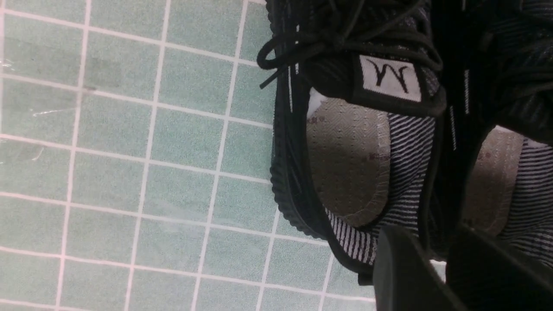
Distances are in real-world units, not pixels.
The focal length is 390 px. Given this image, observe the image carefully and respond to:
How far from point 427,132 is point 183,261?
19.2 cm

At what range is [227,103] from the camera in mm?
272

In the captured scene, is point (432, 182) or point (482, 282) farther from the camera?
point (432, 182)

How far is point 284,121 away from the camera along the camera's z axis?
0.227 m

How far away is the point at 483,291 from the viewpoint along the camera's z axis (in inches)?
3.87

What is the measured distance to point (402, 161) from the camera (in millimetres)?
242

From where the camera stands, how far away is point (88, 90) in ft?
0.861

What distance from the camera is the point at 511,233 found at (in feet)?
0.878

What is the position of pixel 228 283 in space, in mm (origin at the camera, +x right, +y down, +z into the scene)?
(-38, 93, 296)

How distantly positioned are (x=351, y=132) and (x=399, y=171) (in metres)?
0.039

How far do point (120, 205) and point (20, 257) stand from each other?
7.9 cm

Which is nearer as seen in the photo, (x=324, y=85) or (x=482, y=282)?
(x=482, y=282)

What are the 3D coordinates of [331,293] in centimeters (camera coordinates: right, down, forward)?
(4.0, 10.5, 30.5)

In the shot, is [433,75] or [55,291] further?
[55,291]

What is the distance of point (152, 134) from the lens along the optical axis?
0.892 feet

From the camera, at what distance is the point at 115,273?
286 mm

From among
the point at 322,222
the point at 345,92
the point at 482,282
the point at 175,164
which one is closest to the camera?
the point at 482,282

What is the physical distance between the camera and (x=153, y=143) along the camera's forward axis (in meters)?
0.273

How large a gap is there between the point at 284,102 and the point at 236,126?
6.1 centimetres

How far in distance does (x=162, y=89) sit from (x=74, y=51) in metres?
0.060

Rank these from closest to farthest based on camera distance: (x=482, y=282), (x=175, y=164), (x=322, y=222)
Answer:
(x=482, y=282)
(x=322, y=222)
(x=175, y=164)

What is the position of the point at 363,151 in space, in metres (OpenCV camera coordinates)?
(0.054, -0.005, 0.248)

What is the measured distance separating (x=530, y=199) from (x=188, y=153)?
0.768ft
